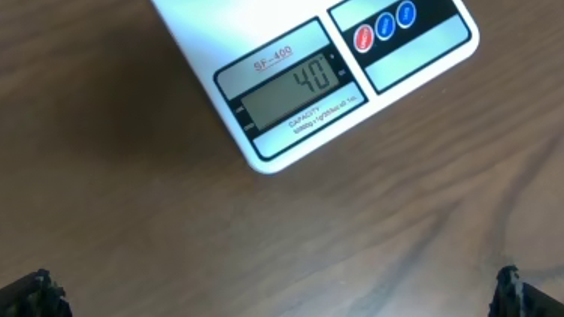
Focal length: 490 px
In the real world, how wide is the display @ (310, 80) in cm? Just the number. Answer: 2.0
Report the longest visible dimension of the display @ (310, 80). Measure in cm. Just the number. Answer: 5.3
